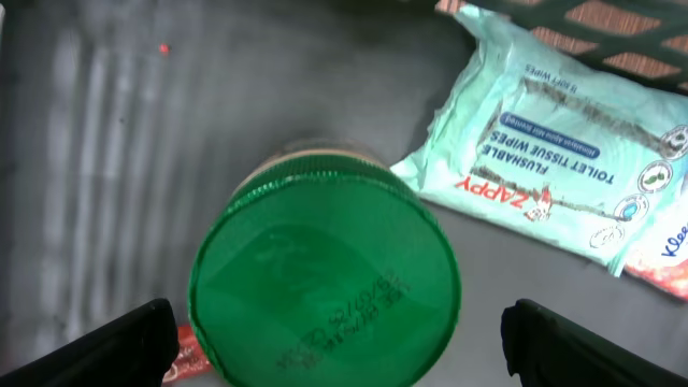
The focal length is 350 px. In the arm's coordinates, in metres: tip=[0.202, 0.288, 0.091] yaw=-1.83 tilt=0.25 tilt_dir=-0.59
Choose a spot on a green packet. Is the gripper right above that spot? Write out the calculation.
Green packet: at (550, 155)
Going straight down, the gripper lands at: (341, 317)
Error right in the picture ≈ 0.085 m
Error up in the picture ≈ 0.039 m
Picture right, in the arm's axes = (cos(yaw), sin(yaw)) = (cos(-1.83), sin(-1.83)) = (-0.256, -0.967)
Picture up, in the arm's axes = (-sin(yaw), cos(yaw)) = (0.967, -0.256)
Move = error right × picture right + error up × picture up = 0.085 × (-0.256, -0.967) + 0.039 × (0.967, -0.256) = (0.016, -0.092) m
Goal = tip + move = (0.202, 0.288) + (0.016, -0.092) = (0.218, 0.196) m
Length of the move = √(0.016² + (-0.092)²) = 0.093 m
Lined up (within 0.02 m)? 0.093 ≥ 0.02, so no
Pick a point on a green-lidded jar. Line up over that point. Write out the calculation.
Green-lidded jar: at (326, 284)
Going straight down, the gripper lands at: (341, 317)
Error right in the picture ≈ -0.005 m
Error up in the picture ≈ 0.017 m
Picture right, in the arm's axes = (cos(yaw), sin(yaw)) = (cos(-1.83), sin(-1.83)) = (-0.256, -0.967)
Picture up, in the arm's axes = (-sin(yaw), cos(yaw)) = (0.967, -0.256)
Move = error right × picture right + error up × picture up = -0.005 × (-0.256, -0.967) + 0.017 × (0.967, -0.256) = (0.018, 0.000) m
Goal = tip + move = (0.202, 0.288) + (0.018, 0.000) = (0.220, 0.288) m
Length of the move = √(0.018² + 0.000²) = 0.018 m
Lined up to begin with (within 0.02 m)? 0.018 < 0.02, so yes
